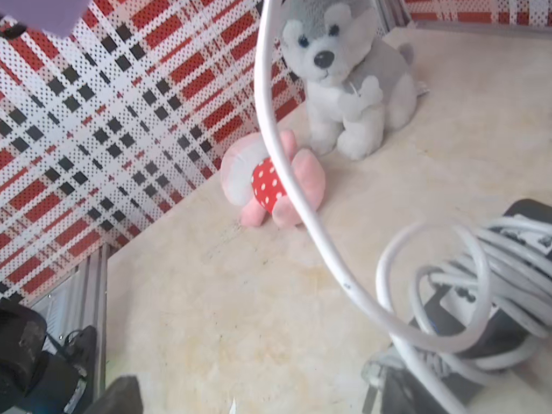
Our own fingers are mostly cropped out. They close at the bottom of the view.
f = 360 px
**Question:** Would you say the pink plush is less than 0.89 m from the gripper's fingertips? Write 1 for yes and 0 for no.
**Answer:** 1

